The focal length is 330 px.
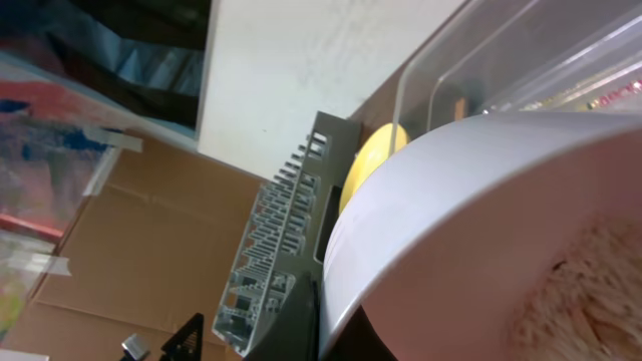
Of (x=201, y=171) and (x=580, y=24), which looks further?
(x=201, y=171)

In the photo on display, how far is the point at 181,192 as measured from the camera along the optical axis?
1.152m

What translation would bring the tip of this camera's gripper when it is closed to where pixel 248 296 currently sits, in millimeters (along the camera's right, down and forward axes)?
(-190, 285, 791)

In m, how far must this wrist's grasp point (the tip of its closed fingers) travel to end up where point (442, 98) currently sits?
0.276

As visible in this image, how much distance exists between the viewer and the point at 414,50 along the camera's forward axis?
57.2cm

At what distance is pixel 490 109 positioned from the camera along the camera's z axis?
32.8 centimetres

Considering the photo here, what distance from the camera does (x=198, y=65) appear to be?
79.0 centimetres

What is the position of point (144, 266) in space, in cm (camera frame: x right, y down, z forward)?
(-55.9, 28.2, 104.5)

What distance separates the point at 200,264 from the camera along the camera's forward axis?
1.107m

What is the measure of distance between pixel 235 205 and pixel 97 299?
0.506m

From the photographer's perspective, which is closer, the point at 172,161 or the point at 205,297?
the point at 205,297

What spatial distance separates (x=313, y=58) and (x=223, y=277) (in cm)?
81.2

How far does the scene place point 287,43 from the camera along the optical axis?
0.642 m

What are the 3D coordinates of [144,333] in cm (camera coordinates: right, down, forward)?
(-53.8, 48.1, 100.3)

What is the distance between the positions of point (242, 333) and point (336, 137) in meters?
0.498

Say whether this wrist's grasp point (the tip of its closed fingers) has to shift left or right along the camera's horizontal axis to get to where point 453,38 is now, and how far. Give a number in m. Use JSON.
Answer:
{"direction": "right", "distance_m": 0.114}

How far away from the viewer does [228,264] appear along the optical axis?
1141mm

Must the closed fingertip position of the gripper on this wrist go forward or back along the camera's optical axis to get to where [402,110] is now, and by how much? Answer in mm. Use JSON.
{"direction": "forward", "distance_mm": 202}

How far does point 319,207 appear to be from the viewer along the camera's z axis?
1.953 feet

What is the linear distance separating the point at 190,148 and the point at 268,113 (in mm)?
472

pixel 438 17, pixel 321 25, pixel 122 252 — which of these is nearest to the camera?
pixel 438 17

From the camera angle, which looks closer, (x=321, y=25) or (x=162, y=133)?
(x=321, y=25)

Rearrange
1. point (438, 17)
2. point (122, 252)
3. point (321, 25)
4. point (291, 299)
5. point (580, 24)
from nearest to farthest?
point (291, 299) < point (580, 24) < point (438, 17) < point (321, 25) < point (122, 252)

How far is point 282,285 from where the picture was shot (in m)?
0.533

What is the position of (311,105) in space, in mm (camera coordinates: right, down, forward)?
(-16, -179, 797)

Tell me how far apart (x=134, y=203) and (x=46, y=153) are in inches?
12.02

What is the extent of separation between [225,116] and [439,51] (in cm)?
77.7
